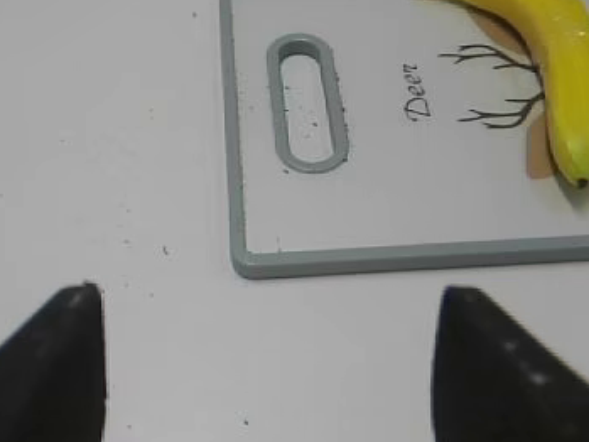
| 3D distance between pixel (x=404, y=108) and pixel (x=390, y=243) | 3.8 in. |
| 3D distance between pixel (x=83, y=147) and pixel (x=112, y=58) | 3.0 in. |
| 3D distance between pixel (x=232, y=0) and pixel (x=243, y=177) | 6.1 in. |
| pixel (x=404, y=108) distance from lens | 19.2 in. |
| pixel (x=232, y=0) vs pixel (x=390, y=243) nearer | Pixel (x=390, y=243). |
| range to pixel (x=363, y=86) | 19.6 in. |
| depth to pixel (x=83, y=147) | 18.5 in. |
